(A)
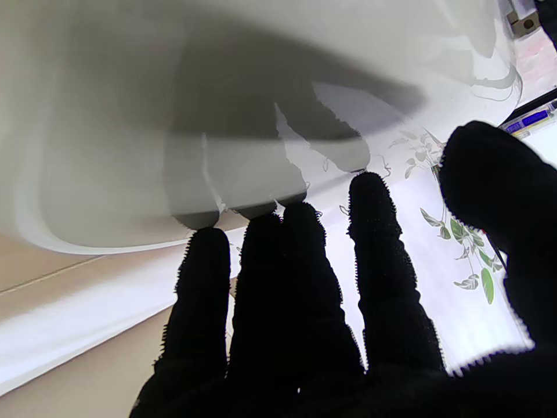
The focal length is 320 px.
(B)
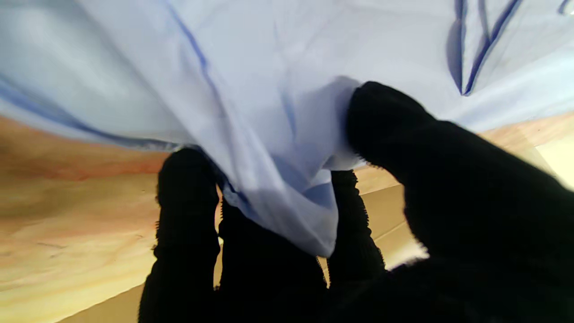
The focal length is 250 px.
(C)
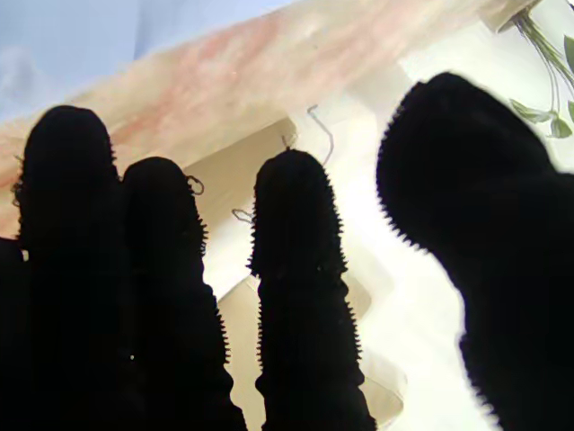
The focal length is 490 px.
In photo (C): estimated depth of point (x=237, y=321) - 497 millimetres.
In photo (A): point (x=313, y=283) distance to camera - 100 millimetres.
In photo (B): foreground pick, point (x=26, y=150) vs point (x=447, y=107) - Point (x=26, y=150).
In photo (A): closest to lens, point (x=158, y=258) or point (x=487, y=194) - Point (x=487, y=194).
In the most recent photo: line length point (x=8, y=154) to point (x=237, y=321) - 297 millimetres.
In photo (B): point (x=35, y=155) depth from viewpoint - 83 millimetres.
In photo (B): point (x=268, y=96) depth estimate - 91 millimetres.
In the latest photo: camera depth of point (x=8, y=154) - 261 millimetres.
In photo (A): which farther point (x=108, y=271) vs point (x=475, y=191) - Point (x=108, y=271).
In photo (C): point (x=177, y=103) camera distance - 373 millimetres.
